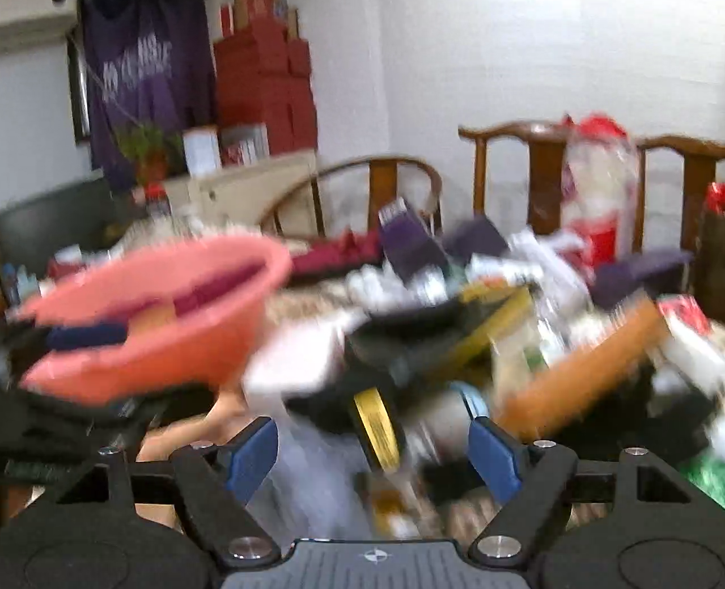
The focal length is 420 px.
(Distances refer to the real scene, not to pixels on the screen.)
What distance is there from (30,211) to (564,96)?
5.911 feet

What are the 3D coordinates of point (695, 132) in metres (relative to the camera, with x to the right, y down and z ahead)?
(1.053, -0.546, 0.980)

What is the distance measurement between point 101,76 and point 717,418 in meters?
2.096

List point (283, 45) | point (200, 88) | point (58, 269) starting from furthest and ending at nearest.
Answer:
point (200, 88) → point (283, 45) → point (58, 269)

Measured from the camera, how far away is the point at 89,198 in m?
1.270

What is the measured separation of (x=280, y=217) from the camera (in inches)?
61.69

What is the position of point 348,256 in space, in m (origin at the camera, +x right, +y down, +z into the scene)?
(-0.020, -0.056, 0.624)

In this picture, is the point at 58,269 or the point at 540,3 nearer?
the point at 58,269

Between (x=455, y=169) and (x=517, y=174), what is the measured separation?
0.235 meters

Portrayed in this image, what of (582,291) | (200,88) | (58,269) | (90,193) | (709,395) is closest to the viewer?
(709,395)

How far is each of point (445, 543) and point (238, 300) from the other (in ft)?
1.016

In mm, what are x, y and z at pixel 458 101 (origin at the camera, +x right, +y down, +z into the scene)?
(334, -691, 1383)

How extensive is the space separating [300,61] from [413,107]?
54.7 centimetres

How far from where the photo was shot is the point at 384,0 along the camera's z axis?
1.383 metres

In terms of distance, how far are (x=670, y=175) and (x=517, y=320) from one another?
50.11 inches

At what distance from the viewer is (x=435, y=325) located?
0.299m

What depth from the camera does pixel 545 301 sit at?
1.360 ft

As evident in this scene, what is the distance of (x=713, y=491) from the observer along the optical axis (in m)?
0.147

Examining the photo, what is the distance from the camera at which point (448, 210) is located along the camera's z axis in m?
1.562

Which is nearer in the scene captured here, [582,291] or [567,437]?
[567,437]

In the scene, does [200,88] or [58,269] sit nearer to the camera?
[58,269]

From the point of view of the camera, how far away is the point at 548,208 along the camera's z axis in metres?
1.008

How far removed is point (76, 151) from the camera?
4.937 feet
